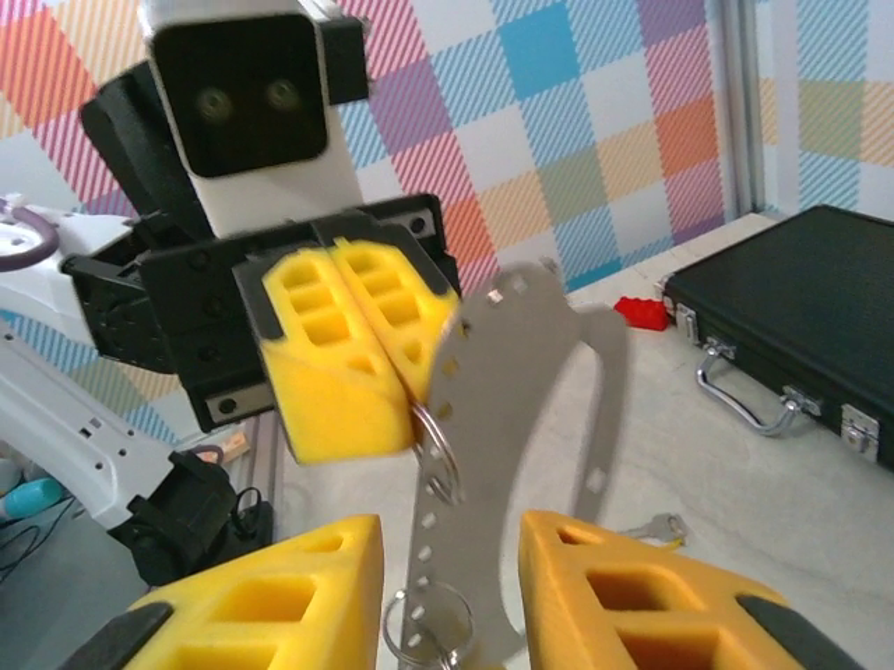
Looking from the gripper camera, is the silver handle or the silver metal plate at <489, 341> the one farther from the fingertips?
silver handle
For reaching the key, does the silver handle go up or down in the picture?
down
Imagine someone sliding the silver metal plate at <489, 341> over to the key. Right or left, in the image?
right
